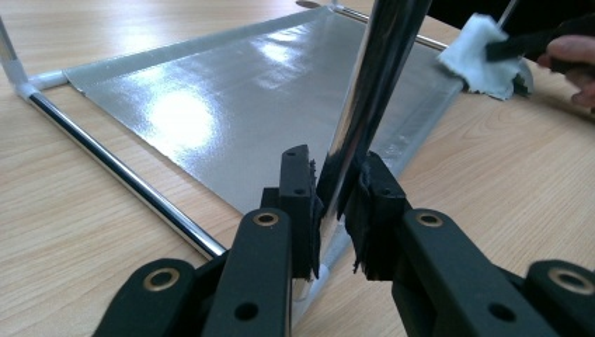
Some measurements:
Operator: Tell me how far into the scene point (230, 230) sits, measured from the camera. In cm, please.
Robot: Around 17cm.
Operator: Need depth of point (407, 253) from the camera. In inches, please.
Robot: I'd say 3in.
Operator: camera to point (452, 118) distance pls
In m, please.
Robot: About 0.31m.
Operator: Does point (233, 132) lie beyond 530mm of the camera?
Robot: no
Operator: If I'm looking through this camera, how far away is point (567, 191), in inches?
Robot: Roughly 10in from the viewpoint.
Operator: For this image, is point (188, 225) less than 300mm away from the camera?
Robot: yes
